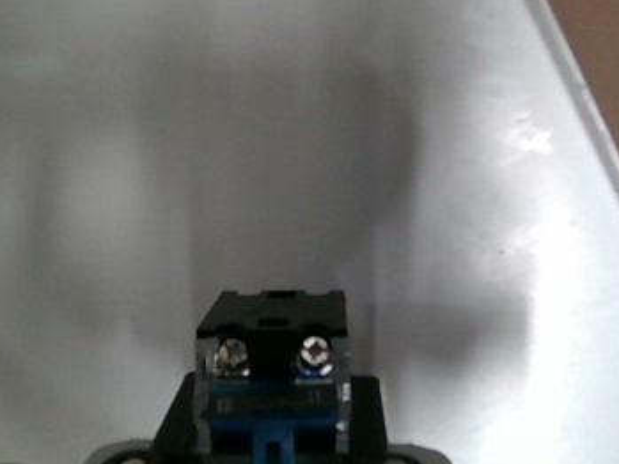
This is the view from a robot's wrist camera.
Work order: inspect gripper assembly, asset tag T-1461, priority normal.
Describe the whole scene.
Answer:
A pale, shiny grey surface fills most of the view, with soft shadows across it and a bright glare on the right. At the bottom centre is a black and blue device with two shiny screws, probably part of the gripper or its mount. A strip of brown shows in the top right corner, beyond the edge of the pale surface.
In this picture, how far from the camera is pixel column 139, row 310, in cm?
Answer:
approx. 17.2 cm
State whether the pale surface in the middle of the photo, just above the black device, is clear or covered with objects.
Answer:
It is clear, with only shadows falling on it.
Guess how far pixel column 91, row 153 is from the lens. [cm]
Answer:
approx. 16.8 cm
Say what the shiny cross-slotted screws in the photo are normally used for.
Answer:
Fastening parts together
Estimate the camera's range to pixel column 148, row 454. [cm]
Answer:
approx. 12.8 cm
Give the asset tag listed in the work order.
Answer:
T-1461
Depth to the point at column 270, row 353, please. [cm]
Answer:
approx. 13.3 cm
